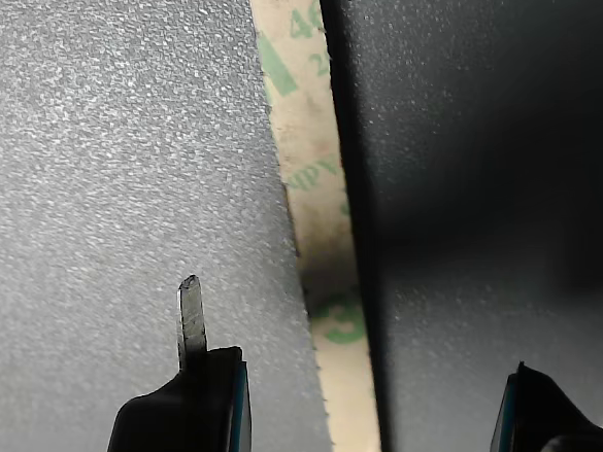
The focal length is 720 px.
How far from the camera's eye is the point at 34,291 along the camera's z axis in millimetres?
147

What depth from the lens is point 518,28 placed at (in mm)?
110

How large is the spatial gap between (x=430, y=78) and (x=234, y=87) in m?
0.03

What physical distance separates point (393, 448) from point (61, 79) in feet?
0.36

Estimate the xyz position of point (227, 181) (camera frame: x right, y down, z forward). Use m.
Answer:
(-0.014, -0.008, 0.130)

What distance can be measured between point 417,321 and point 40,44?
0.09m

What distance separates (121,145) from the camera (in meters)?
0.13

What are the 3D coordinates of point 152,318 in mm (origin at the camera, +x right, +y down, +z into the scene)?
(-32, 20, 147)

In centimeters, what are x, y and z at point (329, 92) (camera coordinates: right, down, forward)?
(0.5, -2.2, 11.5)

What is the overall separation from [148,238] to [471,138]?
0.211 ft

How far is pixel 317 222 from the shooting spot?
12.7cm

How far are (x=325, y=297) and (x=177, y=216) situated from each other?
1.25 inches

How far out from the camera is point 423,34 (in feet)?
0.37

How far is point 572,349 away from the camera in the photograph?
0.14m

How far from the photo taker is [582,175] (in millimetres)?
123

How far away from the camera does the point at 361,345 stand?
0.14m

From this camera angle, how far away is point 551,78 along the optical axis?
0.11m

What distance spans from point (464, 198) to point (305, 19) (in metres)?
0.04
